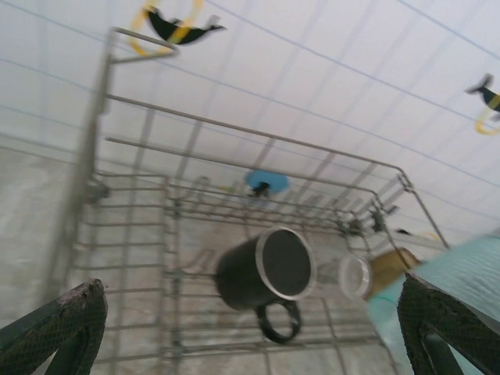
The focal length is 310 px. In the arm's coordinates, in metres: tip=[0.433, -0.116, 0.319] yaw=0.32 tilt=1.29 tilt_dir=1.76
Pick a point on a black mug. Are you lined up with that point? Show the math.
Black mug: pixel (262, 273)
Where the gripper would land if it went straight down: below the image
Error right in the image ≈ 0.086 m
Error up in the image ≈ 0.114 m
Image right, in the arm's axes = (cos(yaw), sin(yaw)) = (cos(0.32), sin(0.32)) = (0.949, 0.315)
Image up, in the arm's axes = (-sin(yaw), cos(yaw)) = (-0.315, 0.949)
Move = error right · image right + error up · image up = 0.086 · (0.949, 0.315) + 0.114 · (-0.315, 0.949) = (0.046, 0.135) m
New position = tip + move = (0.433, -0.116) + (0.046, 0.135) = (0.479, 0.019) m
Distance to move = √(0.046² + 0.135²) = 0.143 m
Lined up (within 0.02 m)? 0.143 ≥ 0.02, so no
